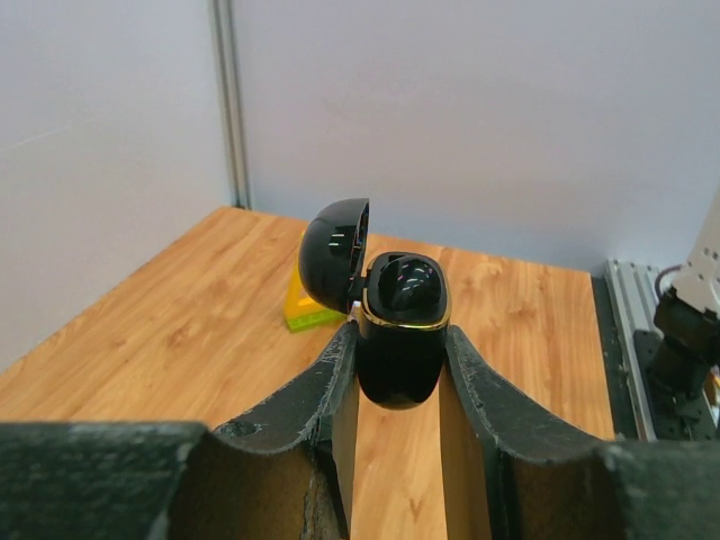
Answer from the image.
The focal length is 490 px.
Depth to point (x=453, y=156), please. around 85.2cm
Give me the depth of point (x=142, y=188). around 76.9cm
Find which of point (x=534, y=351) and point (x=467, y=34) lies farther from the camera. point (x=467, y=34)
